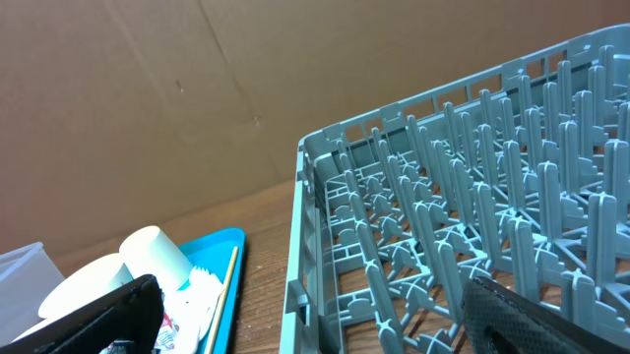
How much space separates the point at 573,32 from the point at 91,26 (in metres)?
0.799

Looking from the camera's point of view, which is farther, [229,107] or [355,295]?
[229,107]

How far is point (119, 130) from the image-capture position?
613 millimetres

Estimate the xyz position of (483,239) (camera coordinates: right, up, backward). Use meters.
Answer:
(0.149, -0.056, -0.276)

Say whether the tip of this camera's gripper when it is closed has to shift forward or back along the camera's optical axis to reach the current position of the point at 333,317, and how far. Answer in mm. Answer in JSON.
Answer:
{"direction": "forward", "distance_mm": 191}

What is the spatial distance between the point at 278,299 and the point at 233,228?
0.178m

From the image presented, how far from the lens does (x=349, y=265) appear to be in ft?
1.180

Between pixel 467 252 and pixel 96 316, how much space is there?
30.9cm

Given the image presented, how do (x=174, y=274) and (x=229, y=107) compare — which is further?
(x=229, y=107)

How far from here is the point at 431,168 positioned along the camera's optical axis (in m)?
0.440

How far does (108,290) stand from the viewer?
43.6 cm

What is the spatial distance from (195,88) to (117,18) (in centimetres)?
16.2

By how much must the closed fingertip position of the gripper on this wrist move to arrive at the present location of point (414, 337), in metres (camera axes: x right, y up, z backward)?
(0.086, -0.101, -0.171)

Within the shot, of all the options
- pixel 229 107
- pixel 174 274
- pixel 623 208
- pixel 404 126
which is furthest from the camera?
pixel 229 107

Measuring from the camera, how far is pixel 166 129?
2.001 ft

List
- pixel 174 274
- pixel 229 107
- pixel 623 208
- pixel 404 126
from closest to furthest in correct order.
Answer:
pixel 623 208 < pixel 174 274 < pixel 404 126 < pixel 229 107

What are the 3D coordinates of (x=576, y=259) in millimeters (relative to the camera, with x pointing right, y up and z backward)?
(220, -70, -263)

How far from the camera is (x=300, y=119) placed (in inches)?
23.40

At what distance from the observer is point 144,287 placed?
86mm

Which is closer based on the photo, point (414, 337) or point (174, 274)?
point (414, 337)

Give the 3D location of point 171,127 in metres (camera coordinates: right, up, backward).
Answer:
(-0.268, 0.092, -0.608)

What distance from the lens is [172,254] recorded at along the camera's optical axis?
1.469 feet

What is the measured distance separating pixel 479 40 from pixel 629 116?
0.889 ft

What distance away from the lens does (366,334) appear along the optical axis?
0.926ft

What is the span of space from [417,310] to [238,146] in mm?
449

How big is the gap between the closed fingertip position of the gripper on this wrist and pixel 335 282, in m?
0.258

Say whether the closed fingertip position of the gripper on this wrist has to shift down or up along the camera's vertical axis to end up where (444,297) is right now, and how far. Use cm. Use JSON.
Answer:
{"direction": "down", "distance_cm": 7.5}
